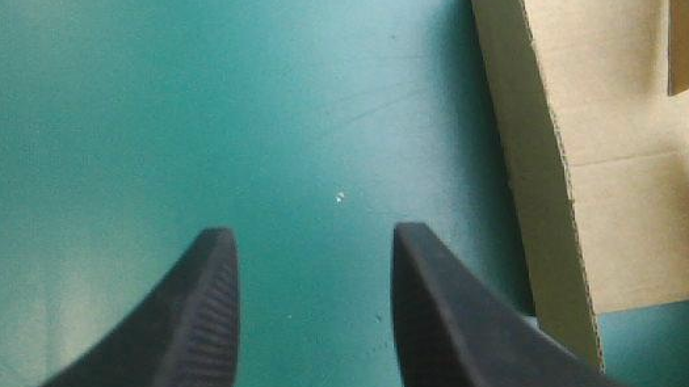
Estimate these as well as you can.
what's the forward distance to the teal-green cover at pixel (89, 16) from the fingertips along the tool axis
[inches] around 9.8 in
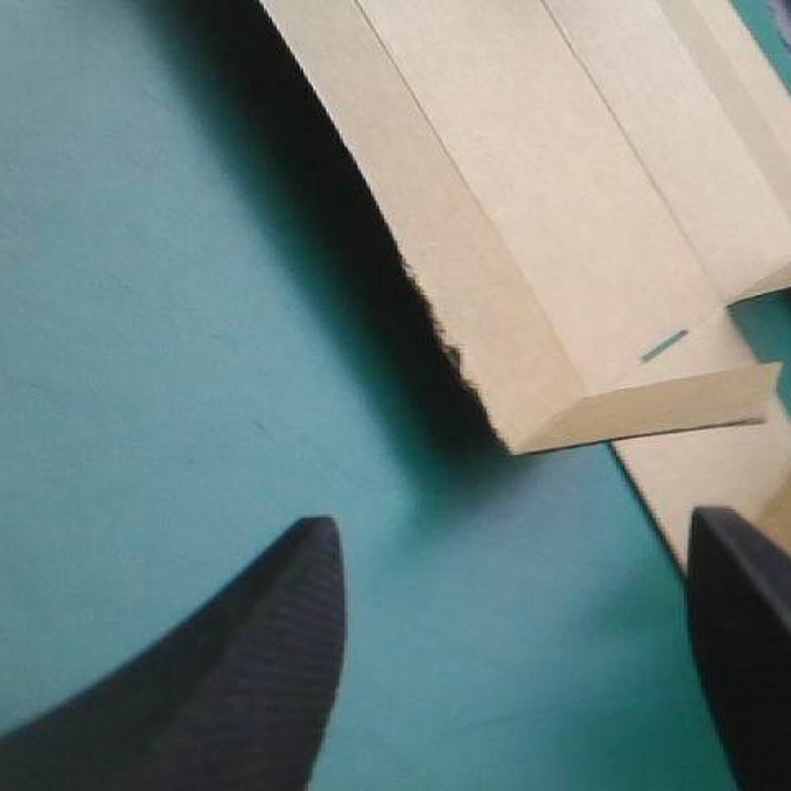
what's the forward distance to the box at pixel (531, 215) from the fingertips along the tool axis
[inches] around 10.6 in
